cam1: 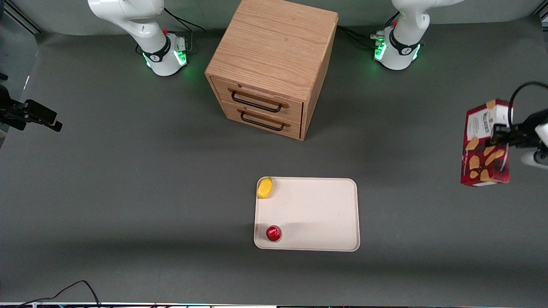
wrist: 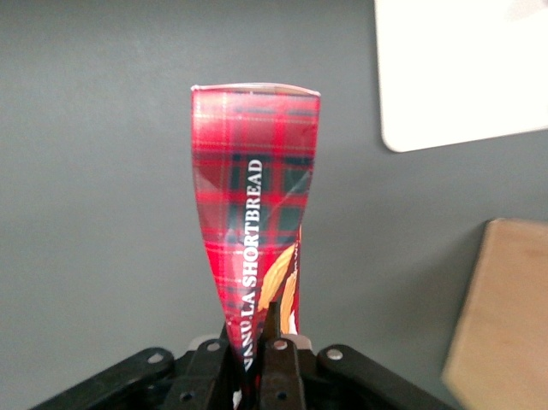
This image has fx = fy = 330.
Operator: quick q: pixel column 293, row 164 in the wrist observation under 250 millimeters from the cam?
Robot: yes
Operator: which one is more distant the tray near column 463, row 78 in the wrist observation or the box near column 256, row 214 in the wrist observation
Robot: tray
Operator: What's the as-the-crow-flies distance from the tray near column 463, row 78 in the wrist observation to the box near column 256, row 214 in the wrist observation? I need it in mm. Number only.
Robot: 563
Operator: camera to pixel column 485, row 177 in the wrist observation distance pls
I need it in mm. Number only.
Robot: 588
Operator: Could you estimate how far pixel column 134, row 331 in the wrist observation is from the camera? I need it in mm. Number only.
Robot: 583
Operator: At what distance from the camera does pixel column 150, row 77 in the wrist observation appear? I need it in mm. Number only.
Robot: 479
